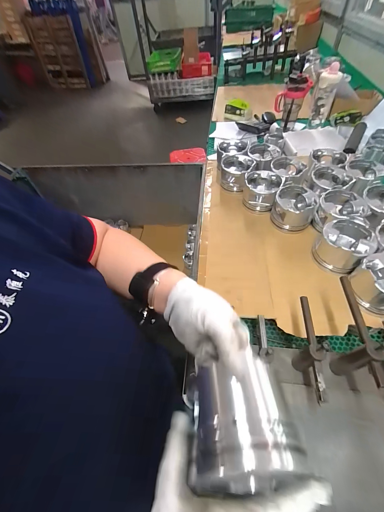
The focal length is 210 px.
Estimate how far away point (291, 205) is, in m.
0.521
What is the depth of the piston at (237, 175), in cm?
66.3
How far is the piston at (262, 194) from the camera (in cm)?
60.5
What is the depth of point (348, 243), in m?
0.436
